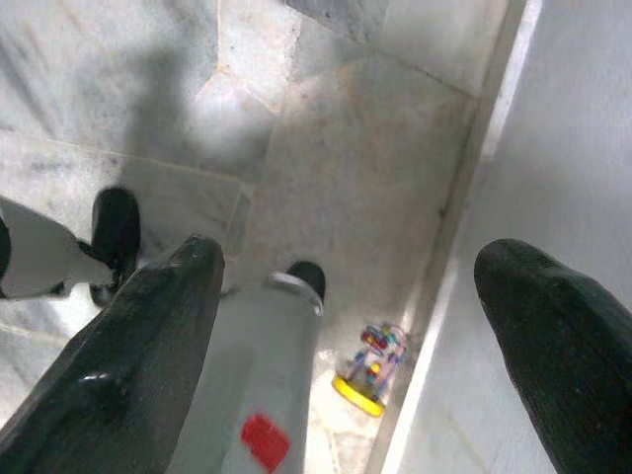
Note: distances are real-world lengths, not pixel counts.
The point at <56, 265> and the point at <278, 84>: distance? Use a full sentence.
Measured point to point, the point at <56, 265> and the point at <278, 84> are 15 inches apart.
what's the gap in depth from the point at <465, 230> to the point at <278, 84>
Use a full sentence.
Relative to the camera, the point at <278, 84> is deeper than the point at <465, 230> by 3 inches.
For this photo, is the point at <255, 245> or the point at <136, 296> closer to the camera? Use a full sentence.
Of the point at <255, 245> and the point at <136, 296>, the lower depth value goes to the point at <136, 296>.
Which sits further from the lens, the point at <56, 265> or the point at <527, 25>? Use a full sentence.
In this photo, of the point at <527, 25> and the point at <56, 265>, the more distant one is the point at <527, 25>.
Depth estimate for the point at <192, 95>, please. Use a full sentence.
The point at <192, 95> has a depth from the camera of 24 inches.
